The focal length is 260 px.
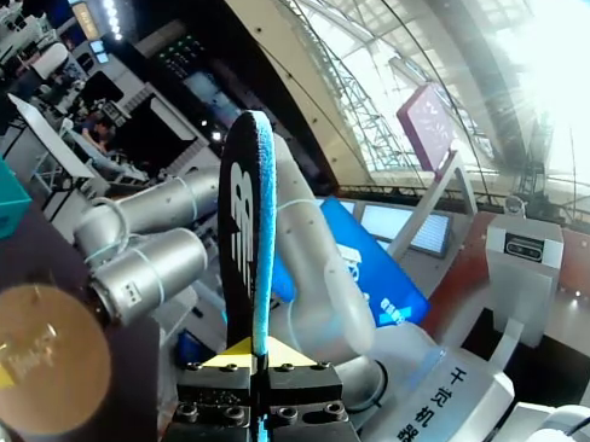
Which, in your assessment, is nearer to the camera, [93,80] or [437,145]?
[437,145]

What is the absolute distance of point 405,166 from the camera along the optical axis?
201.46 inches

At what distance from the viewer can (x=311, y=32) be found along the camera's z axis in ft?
16.053

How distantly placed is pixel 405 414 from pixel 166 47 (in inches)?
291.05

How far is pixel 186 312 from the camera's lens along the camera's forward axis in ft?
5.458

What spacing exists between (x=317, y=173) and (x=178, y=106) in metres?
3.925

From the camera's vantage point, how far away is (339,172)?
6.285 meters

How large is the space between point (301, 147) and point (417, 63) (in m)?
3.637

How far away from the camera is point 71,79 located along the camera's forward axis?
4011 millimetres

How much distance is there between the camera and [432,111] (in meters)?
1.913

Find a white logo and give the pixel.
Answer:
[237, 221]

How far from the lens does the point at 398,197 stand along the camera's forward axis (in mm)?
4727

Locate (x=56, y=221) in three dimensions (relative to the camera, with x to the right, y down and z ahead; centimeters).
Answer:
(-221.0, -4.9, 161.7)

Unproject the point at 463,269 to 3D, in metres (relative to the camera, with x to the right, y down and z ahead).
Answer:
(1.634, 0.424, 2.037)

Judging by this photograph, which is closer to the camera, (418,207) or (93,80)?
(418,207)

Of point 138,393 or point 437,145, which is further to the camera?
point 437,145

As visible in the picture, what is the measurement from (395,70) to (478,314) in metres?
4.658

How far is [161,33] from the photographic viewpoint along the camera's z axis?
182.20 inches
